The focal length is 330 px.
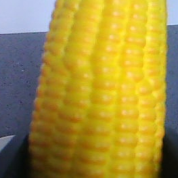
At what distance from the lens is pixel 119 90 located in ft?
0.307

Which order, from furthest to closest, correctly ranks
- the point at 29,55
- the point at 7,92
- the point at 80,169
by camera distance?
the point at 29,55 > the point at 7,92 > the point at 80,169

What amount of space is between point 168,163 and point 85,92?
0.107ft

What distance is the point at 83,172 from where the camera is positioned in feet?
0.296

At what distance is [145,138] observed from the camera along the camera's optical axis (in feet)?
0.314

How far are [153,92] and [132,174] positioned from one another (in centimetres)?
2.4

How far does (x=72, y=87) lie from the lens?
9.5 cm

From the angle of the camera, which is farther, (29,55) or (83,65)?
(29,55)

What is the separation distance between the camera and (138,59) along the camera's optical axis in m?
0.097

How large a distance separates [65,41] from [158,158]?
4.5 centimetres

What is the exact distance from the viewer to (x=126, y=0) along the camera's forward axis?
9.7 cm

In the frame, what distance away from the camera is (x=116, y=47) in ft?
0.312

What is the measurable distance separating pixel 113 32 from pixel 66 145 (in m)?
0.035

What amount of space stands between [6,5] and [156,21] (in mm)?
557

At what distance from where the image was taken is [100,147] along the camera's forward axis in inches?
3.58

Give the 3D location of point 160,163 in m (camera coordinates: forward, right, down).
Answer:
(0.102, 0.021, 0.022)

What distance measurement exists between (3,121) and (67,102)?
45.4 cm

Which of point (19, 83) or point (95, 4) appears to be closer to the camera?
point (95, 4)

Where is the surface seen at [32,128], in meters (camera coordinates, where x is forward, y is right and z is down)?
(0.104, -0.017, 0.012)

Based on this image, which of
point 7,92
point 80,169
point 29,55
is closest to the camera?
point 80,169

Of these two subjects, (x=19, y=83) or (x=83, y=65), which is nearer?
(x=83, y=65)

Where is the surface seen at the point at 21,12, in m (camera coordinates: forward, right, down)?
(0.633, -0.129, -0.146)

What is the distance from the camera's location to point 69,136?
0.306 ft
